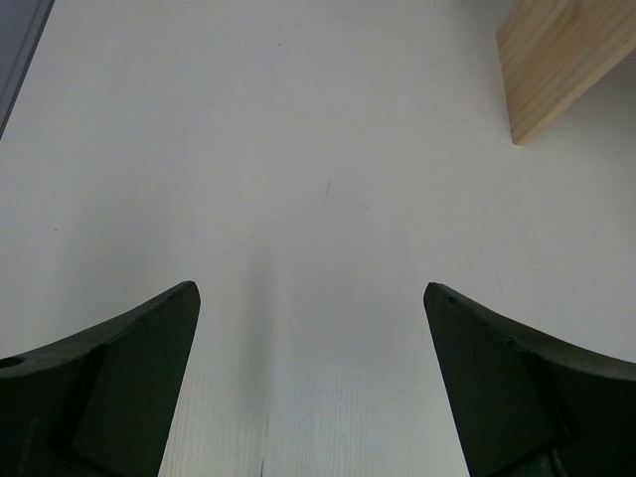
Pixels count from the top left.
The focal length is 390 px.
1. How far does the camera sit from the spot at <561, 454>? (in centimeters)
7.0 cm, roughly.
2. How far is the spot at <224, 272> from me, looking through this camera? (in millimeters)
Close to 374 mm.
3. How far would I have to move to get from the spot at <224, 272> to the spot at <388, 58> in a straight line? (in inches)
Somewhere around 14.1 in.
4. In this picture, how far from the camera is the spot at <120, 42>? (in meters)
Around 0.448 m.
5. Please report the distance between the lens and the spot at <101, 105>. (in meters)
That's 0.415 m.
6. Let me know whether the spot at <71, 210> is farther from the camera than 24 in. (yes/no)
no
